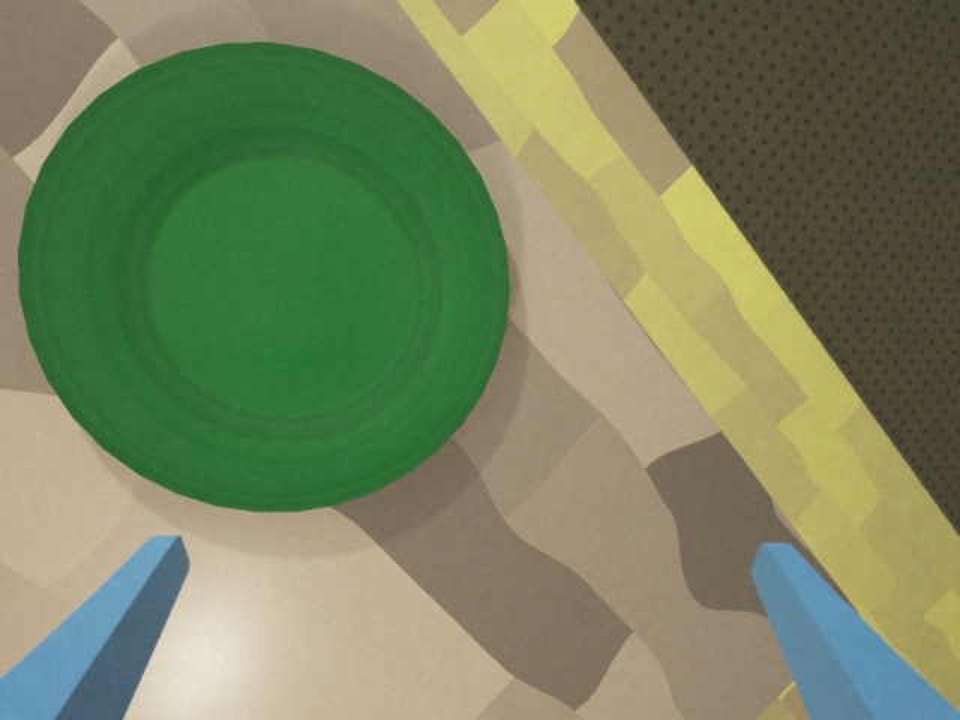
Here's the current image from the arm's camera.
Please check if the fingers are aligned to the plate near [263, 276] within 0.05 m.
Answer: no
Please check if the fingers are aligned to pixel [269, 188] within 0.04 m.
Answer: no
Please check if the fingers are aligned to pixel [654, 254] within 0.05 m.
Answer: no
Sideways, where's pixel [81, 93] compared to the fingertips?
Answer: That's 0.167 m left.
